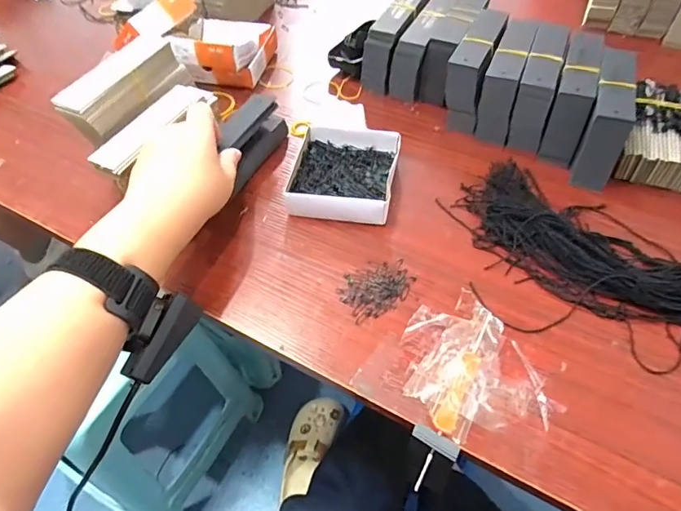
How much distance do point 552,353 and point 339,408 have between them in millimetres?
735

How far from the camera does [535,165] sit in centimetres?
50.3

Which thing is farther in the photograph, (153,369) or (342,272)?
(342,272)

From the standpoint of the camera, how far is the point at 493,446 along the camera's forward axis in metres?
0.328

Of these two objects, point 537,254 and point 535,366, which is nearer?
point 535,366

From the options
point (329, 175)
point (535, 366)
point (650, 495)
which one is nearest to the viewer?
point (650, 495)

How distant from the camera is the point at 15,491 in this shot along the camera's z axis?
0.250 metres

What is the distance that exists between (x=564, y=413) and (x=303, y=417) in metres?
0.780

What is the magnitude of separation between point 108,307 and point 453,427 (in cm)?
24.2

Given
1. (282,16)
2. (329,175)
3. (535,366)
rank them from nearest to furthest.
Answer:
(535,366)
(329,175)
(282,16)

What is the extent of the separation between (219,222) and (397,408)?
241mm

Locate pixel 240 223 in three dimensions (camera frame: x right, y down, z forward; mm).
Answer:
(-97, -31, 459)

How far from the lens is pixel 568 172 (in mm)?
494

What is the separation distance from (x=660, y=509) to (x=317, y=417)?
0.788 meters

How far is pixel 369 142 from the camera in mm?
511

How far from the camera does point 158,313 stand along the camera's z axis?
35.1cm

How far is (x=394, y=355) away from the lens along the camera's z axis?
370 millimetres

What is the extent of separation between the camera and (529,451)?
32.4cm

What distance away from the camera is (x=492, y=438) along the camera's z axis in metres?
0.330

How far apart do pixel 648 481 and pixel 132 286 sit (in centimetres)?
35.6

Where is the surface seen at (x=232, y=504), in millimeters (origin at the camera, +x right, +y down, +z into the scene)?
(-226, 521, 991)

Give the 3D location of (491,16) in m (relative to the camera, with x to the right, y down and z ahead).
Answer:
(0.176, -0.278, 0.561)
